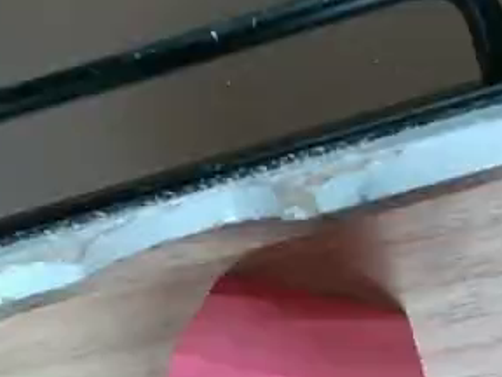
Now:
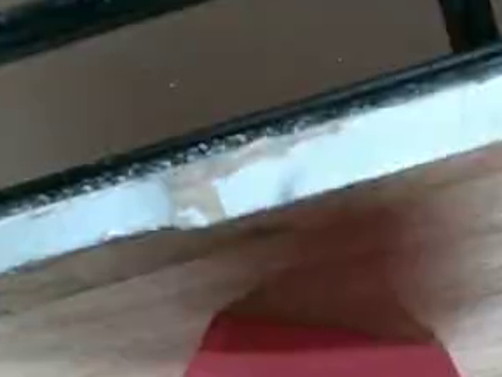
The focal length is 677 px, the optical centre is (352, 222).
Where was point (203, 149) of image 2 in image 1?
[291, 157]
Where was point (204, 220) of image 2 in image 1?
[303, 215]
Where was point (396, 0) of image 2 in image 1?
[429, 8]
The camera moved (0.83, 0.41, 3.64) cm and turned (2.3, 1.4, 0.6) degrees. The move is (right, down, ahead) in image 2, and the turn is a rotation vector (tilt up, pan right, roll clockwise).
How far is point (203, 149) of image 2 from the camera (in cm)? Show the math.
In image 1: (291, 157)
Lens distortion: small
Corrected for the turn = (291, 157) rotated by (-2.3, -1.4, -0.6) degrees = (274, 185)
Shift in x = 274 − 203 = 71 px
Pixels from centre = 274 − 352 = -78 px
Depth = (focal length × move right − pixels from centre × move ahead) / shift = (677 × 0.83 − (-78) × 3.64) / 71 = (561.91 − (-283.92)) / 71 = 845.83 / 71 = 11.9 cm
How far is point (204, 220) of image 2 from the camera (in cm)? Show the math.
In image 1: (303, 215)
Lens distortion: small
Corrected for the turn = (303, 215) rotated by (-2.3, -1.4, -0.6) degrees = (286, 243)
Shift in x = 286 − 204 = 82 px
Pixels from centre = 286 − 352 = -66 px
Depth = (focal length × move right − pixels from centre × move ahead) / shift = (677 × 0.83 − (-66) × 3.64) / 82 = (561.91 − (-240.24)) / 82 = 802.15 / 82 = 9.8 cm
